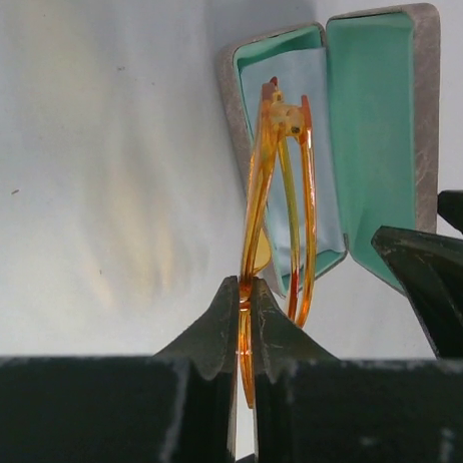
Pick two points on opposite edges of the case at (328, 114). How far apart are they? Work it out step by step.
Real span: about 16.4 cm
Endpoints: (328, 20), (328, 270)
Span in pixels = 270 - 20 = 250 px
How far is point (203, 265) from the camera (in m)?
0.235
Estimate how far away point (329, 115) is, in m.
0.250
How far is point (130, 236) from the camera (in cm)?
20.3
